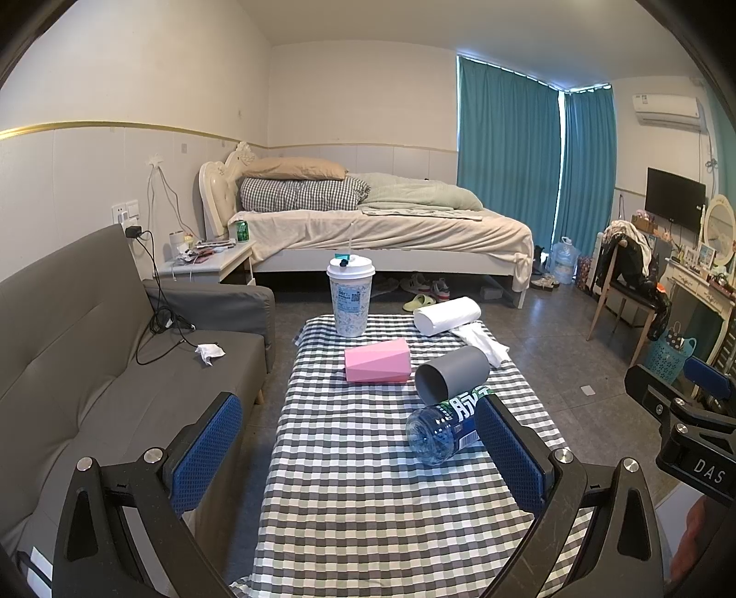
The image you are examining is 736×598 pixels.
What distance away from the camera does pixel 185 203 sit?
1296 mm

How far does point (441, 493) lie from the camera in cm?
25.9

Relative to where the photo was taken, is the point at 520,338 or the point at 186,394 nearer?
the point at 186,394

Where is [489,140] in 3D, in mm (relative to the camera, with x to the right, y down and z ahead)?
(1543, -2051, 2594)

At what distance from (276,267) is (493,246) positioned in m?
1.354

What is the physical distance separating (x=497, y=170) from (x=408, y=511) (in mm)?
3555

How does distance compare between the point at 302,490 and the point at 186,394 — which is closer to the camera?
the point at 302,490

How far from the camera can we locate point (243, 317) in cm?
93.4

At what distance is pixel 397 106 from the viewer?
246.6 centimetres

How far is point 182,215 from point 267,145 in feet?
6.138

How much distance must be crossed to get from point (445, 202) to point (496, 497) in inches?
84.31

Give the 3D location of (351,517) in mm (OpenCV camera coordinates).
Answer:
(-7, 207, 235)

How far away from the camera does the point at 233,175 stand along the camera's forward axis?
165.5 cm

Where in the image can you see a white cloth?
[481,343]

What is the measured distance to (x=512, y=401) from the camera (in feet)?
1.257

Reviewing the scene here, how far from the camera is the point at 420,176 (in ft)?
9.214

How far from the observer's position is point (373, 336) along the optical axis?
55.6cm

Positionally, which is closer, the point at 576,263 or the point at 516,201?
the point at 576,263

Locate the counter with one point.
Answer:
(368, 506)
